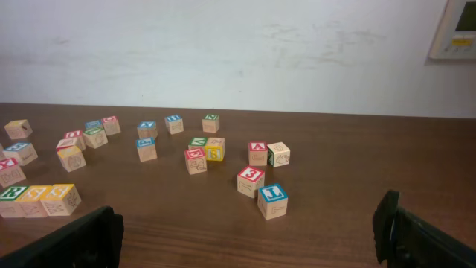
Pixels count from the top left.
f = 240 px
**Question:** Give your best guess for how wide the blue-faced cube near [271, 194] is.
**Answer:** The blue-faced cube near [271, 194]: about 4.1 centimeters.

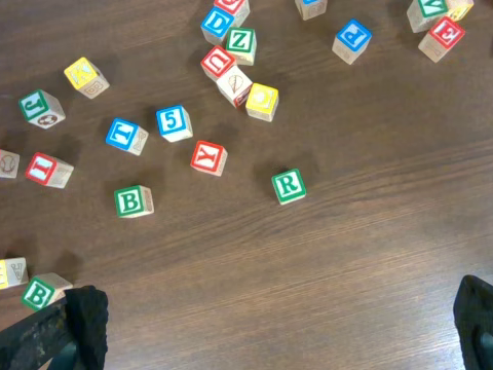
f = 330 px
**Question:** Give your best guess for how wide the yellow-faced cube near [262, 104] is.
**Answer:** The yellow-faced cube near [262, 104]: about 3.2 centimeters.

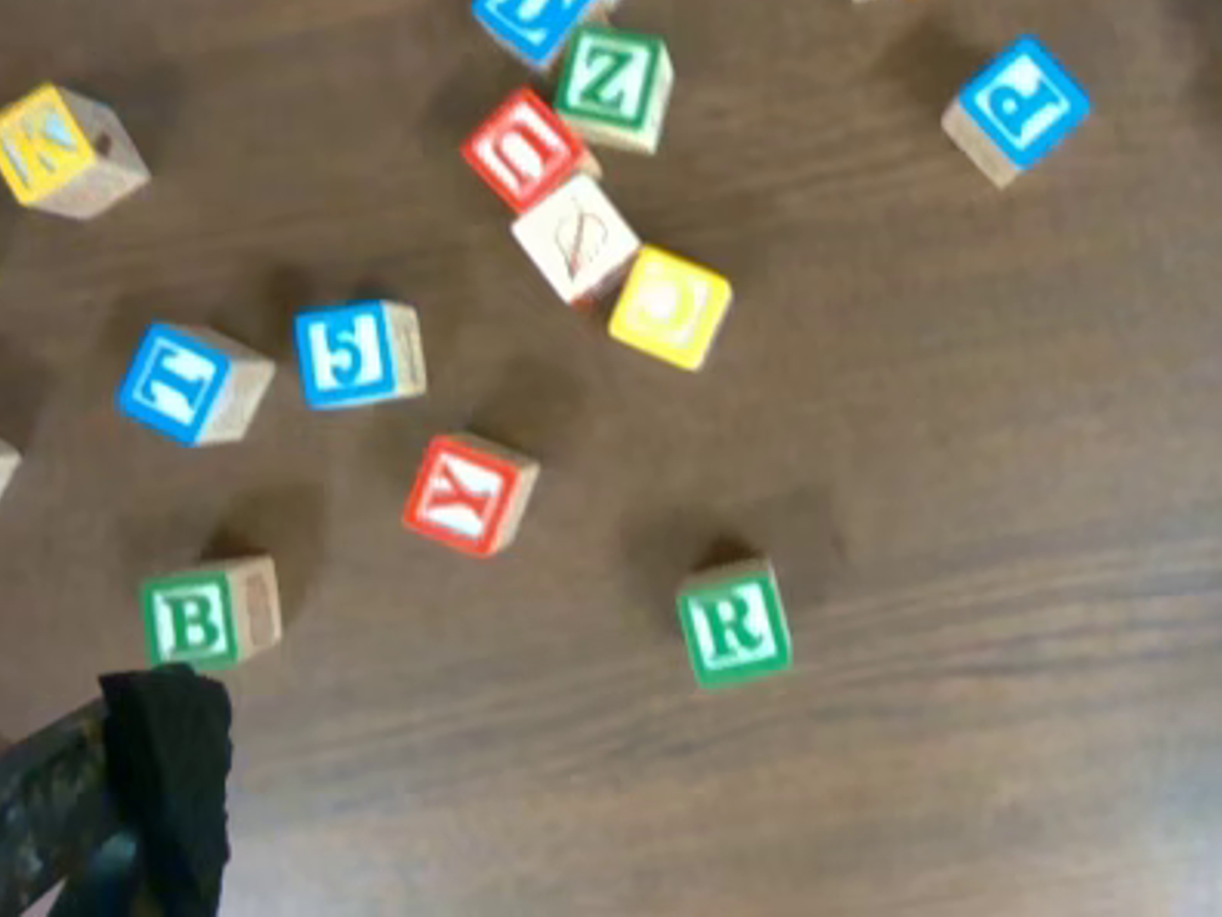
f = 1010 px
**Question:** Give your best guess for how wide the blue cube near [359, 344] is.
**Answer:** The blue cube near [359, 344]: about 3.7 centimeters.

